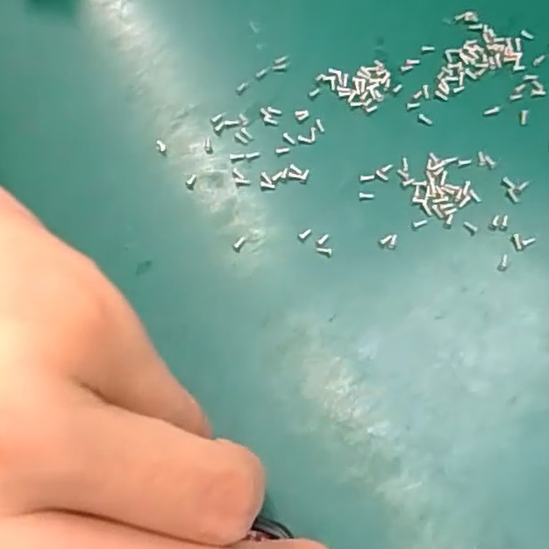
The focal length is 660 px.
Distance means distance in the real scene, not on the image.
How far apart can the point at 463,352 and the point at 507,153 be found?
60 millimetres

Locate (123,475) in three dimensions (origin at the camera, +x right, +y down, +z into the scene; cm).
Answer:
(-2.2, 2.9, 10.1)

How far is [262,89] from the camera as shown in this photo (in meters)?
0.213

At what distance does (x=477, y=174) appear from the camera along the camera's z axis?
0.192 meters

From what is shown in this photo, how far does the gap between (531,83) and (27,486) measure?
0.180 m

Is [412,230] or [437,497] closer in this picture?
[437,497]

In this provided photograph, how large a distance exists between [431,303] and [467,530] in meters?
0.059

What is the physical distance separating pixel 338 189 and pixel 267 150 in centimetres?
2.6

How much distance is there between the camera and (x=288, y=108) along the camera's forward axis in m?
0.207

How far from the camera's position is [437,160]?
0.636 ft

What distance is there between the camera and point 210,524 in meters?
0.111

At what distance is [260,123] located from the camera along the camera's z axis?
206 mm

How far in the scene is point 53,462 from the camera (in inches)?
3.68

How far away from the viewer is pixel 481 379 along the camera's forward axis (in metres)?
0.190

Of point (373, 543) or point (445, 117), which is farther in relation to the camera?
point (445, 117)

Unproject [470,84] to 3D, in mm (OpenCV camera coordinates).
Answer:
(62, -61, 204)

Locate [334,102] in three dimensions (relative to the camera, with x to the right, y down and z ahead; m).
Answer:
(0.020, -0.056, 0.207)

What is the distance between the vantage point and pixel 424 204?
0.190m

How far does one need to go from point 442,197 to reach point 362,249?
0.092 feet

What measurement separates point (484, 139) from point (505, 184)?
1.6cm

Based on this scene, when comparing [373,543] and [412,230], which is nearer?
[373,543]
